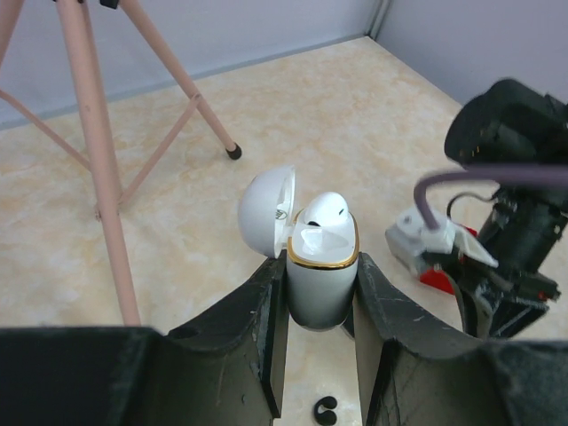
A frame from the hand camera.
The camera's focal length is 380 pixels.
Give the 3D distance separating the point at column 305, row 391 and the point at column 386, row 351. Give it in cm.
It's about 34.9 centimeters.
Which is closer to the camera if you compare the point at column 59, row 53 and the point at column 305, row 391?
The point at column 305, row 391.
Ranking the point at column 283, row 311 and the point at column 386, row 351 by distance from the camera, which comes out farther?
Probably the point at column 283, row 311.
